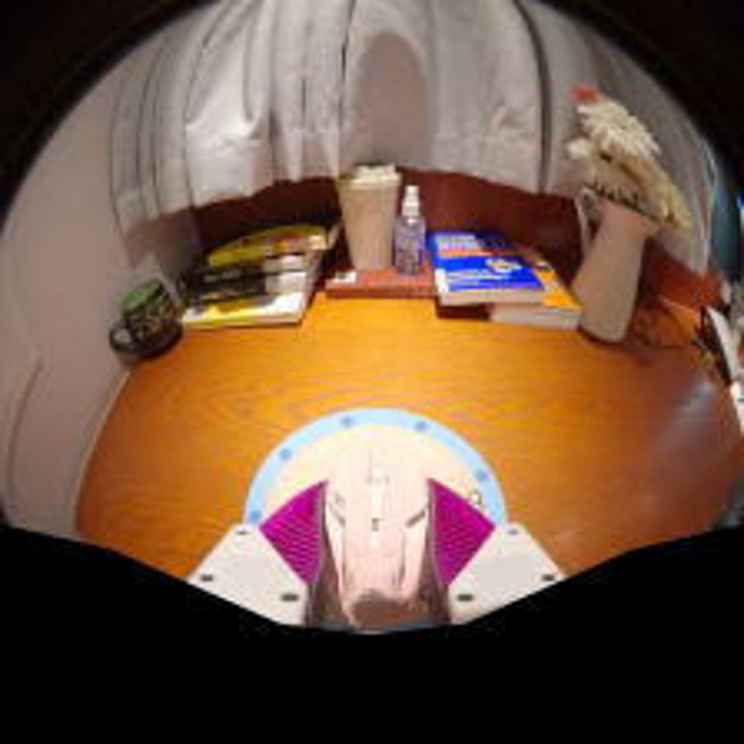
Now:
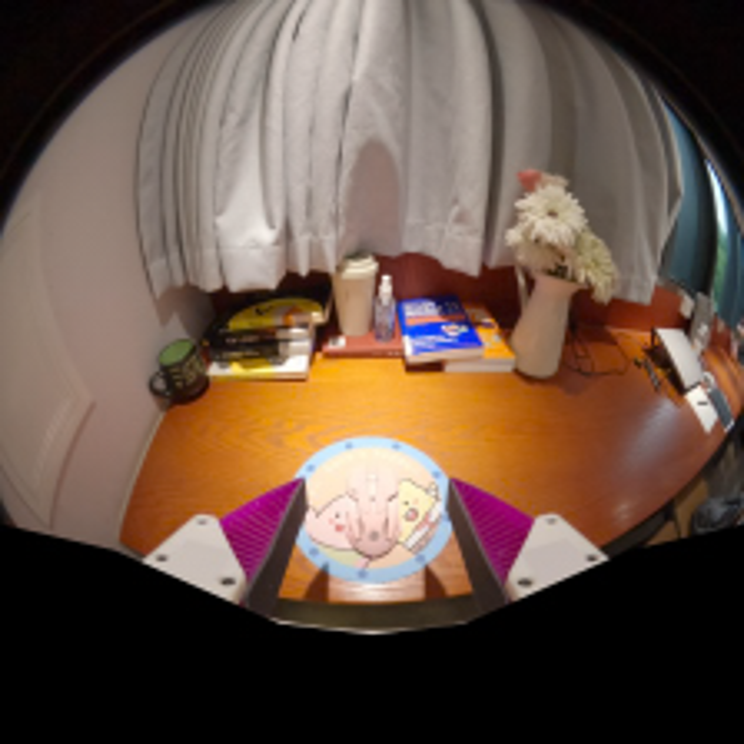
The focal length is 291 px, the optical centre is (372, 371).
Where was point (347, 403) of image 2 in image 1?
[352, 357]
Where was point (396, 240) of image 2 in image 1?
[425, 154]
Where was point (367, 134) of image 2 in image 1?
[379, 27]
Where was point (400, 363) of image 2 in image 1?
[430, 306]
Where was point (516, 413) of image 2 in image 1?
[586, 385]
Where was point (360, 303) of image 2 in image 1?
[376, 225]
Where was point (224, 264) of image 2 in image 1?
[190, 174]
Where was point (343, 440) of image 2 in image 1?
[341, 411]
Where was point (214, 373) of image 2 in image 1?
[187, 320]
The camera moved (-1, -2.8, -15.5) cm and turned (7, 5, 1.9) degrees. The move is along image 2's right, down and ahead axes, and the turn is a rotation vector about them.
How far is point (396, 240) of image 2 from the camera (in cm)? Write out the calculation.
In image 1: (425, 154)
Lens distortion: too large to triangulate
Depth ≈ 53.2 cm
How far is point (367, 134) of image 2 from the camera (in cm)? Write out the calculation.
In image 1: (379, 27)
Lens distortion: too large to triangulate
Depth ≈ 32.4 cm
